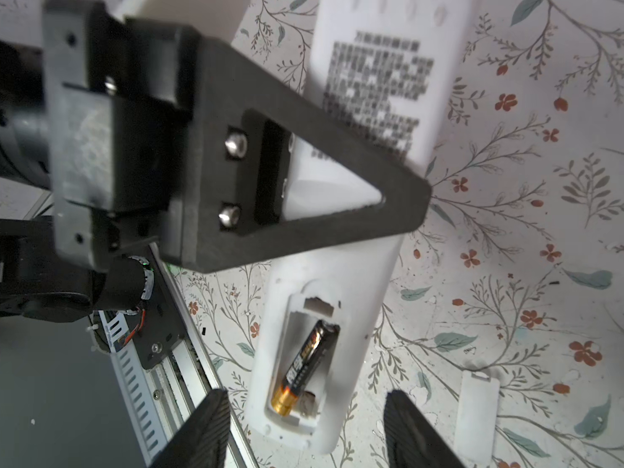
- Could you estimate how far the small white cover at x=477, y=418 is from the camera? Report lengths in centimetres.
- approx. 21.0 cm
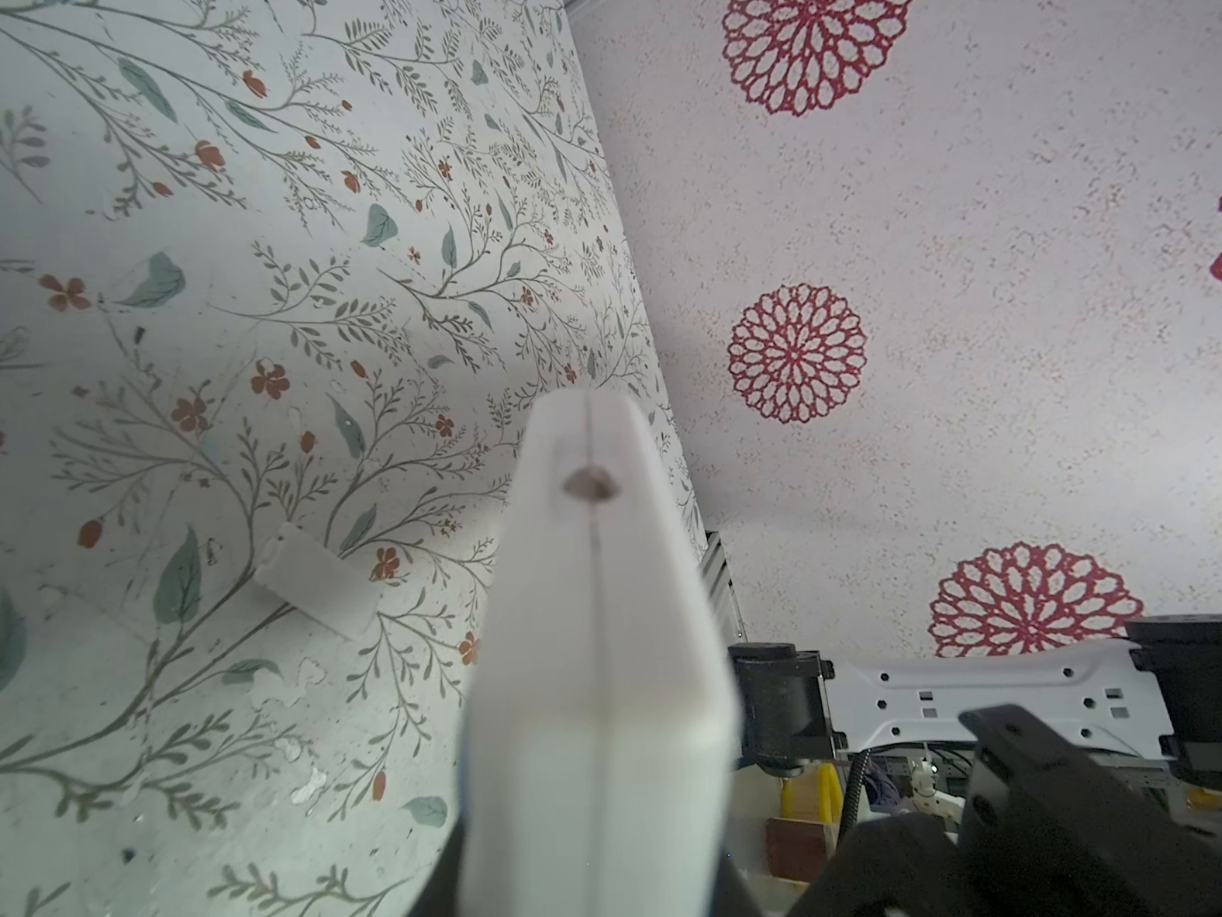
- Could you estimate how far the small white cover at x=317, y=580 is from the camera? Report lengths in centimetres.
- approx. 22.7 cm
